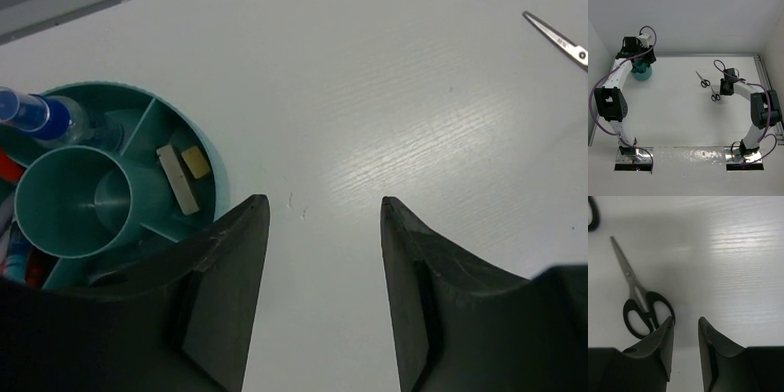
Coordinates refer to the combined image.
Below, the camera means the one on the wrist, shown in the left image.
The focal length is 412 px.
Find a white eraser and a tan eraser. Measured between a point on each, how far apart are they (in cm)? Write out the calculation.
White eraser: at (177, 180), depth ≈ 29.5 cm
Tan eraser: at (196, 162), depth ≈ 29.1 cm
Gap across the image ≈ 2.0 cm
Depth gap = 29.5 - 29.1 = 0.4 cm
Straight-line distance = sqrt(gap across the image^2 + depth gap^2) = sqrt(2.0^2 + 0.4^2) = 2.0 cm
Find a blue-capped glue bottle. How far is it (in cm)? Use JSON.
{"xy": [37, 115], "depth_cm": 20.3}
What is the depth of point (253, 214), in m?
0.126
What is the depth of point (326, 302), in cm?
35.3
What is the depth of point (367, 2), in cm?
38.2
